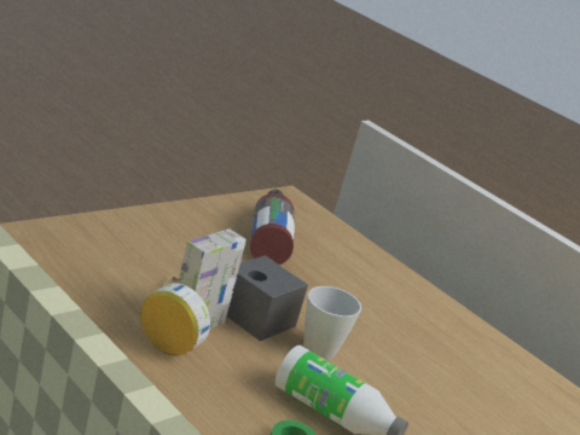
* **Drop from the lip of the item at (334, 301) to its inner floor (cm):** 7 centimeters
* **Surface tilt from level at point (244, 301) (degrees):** 90°
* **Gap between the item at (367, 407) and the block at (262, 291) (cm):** 8 centimeters
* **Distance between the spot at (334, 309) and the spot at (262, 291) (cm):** 11 centimeters
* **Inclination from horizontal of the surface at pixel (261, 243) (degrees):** 90°
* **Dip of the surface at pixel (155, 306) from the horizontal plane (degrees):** 90°
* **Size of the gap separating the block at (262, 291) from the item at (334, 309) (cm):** 2 centimeters
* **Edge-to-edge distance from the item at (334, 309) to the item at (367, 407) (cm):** 5 centimeters
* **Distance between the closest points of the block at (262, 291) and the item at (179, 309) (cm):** 9 centimeters
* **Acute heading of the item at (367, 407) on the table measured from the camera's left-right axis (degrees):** 33°
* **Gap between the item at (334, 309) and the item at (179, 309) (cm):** 14 centimeters
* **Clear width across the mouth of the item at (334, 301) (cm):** 7 centimeters
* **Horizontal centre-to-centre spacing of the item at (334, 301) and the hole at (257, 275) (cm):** 11 centimeters
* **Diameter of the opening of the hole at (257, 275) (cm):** 3 centimeters
